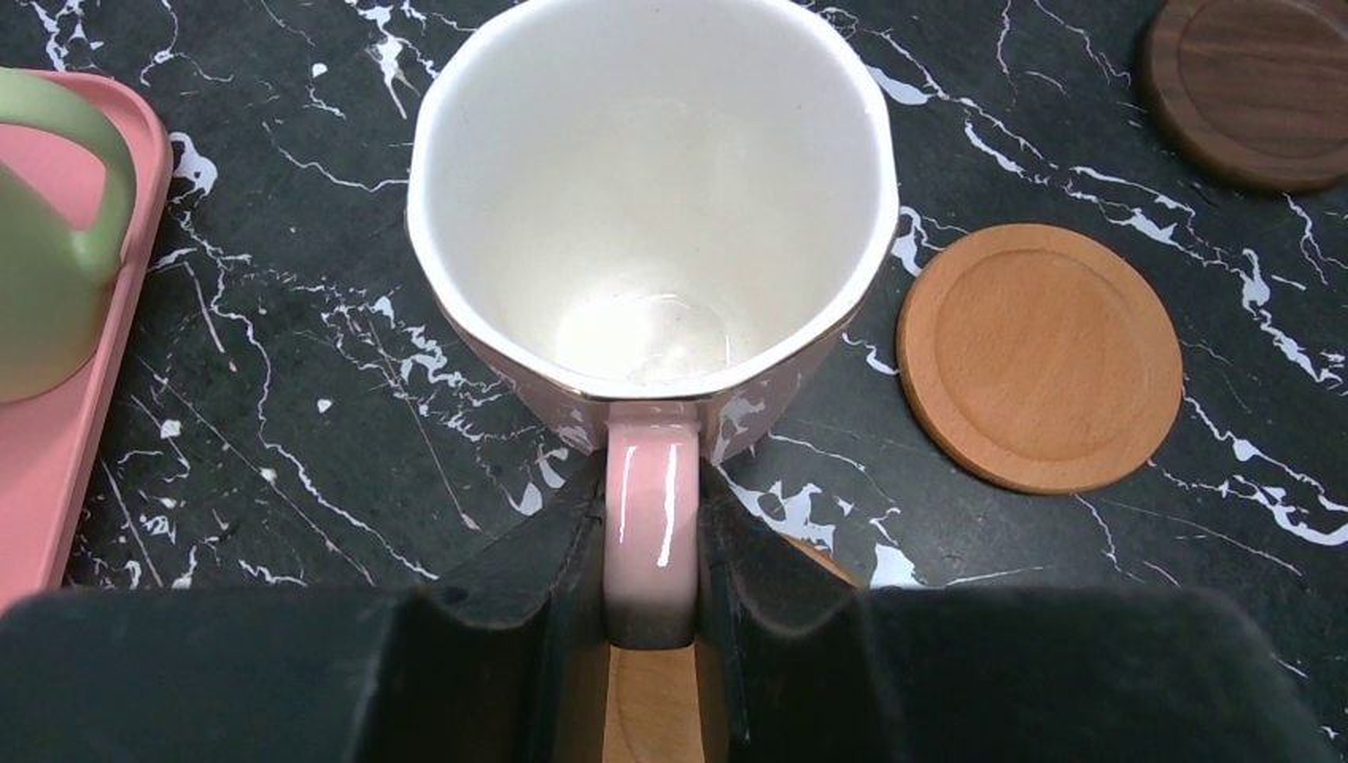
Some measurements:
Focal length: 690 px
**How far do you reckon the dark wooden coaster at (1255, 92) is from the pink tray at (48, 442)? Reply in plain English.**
Straight-line distance, the dark wooden coaster at (1255, 92) to the pink tray at (48, 442): 42.1 cm.

